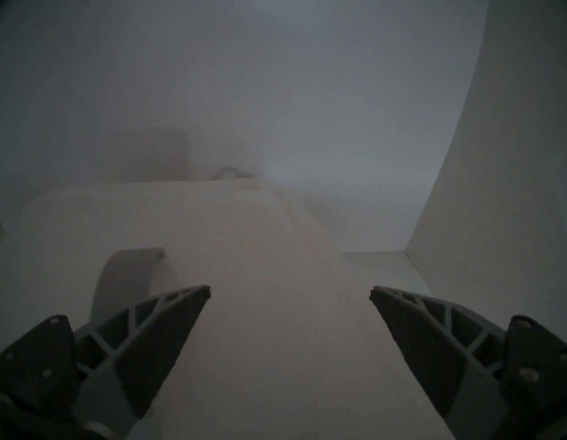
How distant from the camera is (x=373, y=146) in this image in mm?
421

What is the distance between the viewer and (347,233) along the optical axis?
53.5cm

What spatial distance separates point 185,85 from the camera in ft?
1.119

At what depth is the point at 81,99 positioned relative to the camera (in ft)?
1.079

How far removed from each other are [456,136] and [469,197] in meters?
0.119

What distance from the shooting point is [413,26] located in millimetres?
310

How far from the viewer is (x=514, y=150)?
0.960 feet

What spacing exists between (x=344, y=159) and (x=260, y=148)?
15.0cm

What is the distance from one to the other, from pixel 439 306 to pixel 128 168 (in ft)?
1.549

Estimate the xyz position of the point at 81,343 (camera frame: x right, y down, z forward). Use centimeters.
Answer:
(-5.5, 3.4, 5.8)

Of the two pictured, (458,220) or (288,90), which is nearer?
(288,90)

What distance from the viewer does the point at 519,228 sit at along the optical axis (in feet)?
0.956

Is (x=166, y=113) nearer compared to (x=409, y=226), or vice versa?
(x=166, y=113)

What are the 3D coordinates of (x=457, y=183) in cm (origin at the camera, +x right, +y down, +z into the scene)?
(31.9, -6.8, 41.5)

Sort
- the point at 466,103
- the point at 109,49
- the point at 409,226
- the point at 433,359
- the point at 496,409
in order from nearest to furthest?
the point at 496,409 < the point at 433,359 < the point at 109,49 < the point at 466,103 < the point at 409,226

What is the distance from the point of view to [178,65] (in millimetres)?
324

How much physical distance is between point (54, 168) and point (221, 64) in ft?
1.163

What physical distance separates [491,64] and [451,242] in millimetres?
315

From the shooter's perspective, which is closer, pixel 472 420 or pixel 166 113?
pixel 472 420

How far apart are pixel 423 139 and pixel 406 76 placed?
120 mm

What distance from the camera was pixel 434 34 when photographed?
12.43 inches

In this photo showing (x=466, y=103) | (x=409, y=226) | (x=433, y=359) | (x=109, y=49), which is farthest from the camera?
(x=409, y=226)

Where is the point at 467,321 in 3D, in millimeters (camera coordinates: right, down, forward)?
(56, 31, 66)
